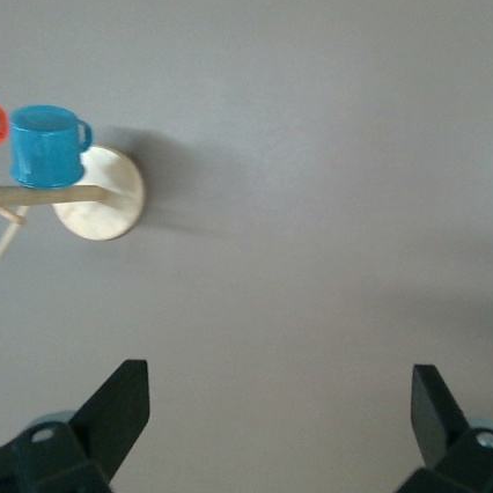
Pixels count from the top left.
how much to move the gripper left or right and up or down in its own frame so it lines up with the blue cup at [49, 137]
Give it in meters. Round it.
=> left 0.25 m, up 0.12 m
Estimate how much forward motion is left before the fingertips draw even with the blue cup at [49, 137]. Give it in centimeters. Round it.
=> approx. 30 cm
